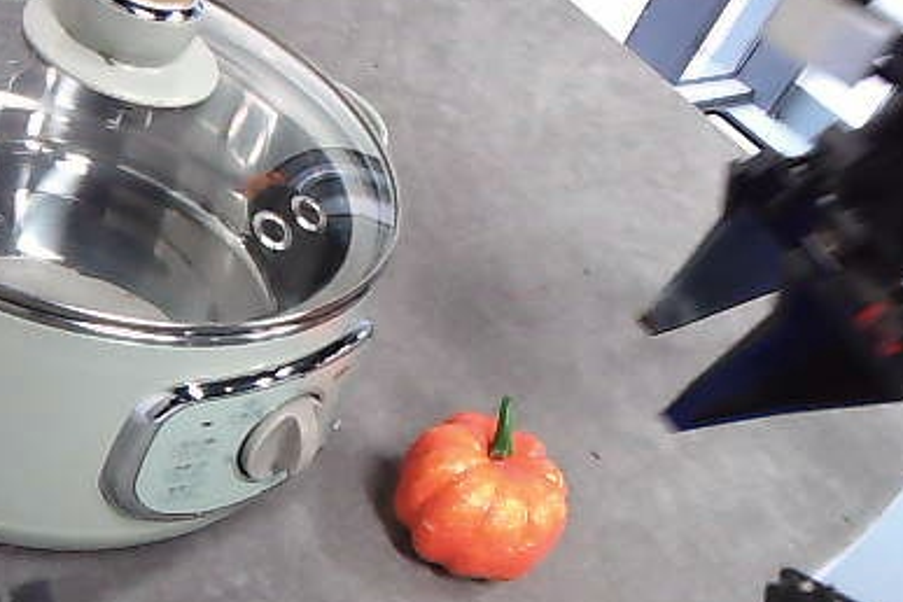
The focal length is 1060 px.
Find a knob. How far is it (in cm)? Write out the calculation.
Pixel: (281, 446)
Edges: (249, 477), (320, 406)
Size in pixels = √((320 - 249)² + (477 - 406)²) = 100 px
True size ≈ 3.8 cm
Depth = focal length × true size / size in pixels = 1060 × 3.8 / 100 = 40.3 cm
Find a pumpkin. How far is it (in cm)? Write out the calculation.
Pixel: (481, 498)
Edges: (432, 427), (527, 570)
Size in pixels = √((527 - 432)² + (570 - 427)²) = 172 px
True size ≈ 8.2 cm
Depth = focal length × true size / size in pixels = 1060 × 8.2 / 172 = 50.5 cm
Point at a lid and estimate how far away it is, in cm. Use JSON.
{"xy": [129, 190], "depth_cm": 48.4}
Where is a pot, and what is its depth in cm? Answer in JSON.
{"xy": [61, 232], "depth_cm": 50.2}
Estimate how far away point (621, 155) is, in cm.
91.7
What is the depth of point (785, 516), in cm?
64.9
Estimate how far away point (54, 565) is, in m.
0.425
